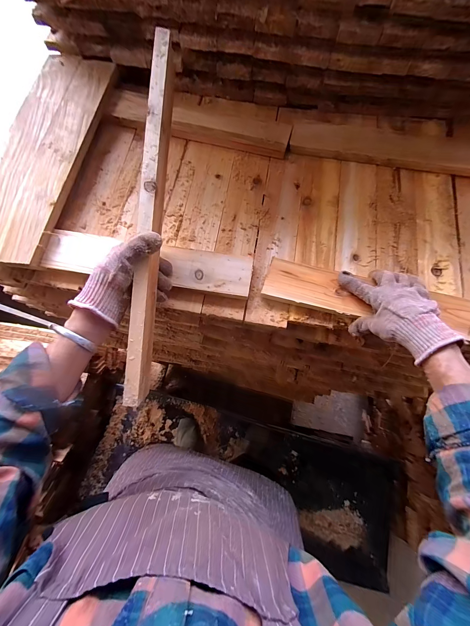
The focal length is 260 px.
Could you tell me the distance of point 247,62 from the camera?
1.762 feet

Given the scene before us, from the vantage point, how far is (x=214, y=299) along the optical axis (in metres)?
0.457

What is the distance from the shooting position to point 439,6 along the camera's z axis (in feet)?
1.372

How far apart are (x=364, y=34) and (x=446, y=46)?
0.148m

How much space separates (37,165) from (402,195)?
68.3 centimetres

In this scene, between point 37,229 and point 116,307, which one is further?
point 37,229

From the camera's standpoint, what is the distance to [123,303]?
13.87 inches

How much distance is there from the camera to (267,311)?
0.451 metres

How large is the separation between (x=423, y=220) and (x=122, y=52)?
700mm

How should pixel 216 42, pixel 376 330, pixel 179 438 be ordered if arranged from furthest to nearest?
pixel 179 438 → pixel 216 42 → pixel 376 330

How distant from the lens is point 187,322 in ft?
1.717

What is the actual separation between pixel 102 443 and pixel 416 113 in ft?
5.010

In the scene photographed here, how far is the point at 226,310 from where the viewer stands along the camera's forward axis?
0.449 m

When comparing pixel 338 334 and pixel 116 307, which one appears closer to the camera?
pixel 116 307

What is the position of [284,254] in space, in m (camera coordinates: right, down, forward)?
(0.090, -0.108, 0.481)

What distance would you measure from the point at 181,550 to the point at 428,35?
2.667 ft

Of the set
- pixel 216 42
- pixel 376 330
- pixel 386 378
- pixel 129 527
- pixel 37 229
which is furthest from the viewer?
pixel 386 378

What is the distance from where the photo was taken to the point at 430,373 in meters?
0.327

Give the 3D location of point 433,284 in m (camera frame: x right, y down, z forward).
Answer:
(0.350, -0.050, 0.461)

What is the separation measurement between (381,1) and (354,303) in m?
0.503

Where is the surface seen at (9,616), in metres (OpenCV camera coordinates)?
(-0.137, 0.184, 0.159)

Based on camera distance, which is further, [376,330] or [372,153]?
[372,153]

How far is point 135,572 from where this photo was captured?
19.0cm
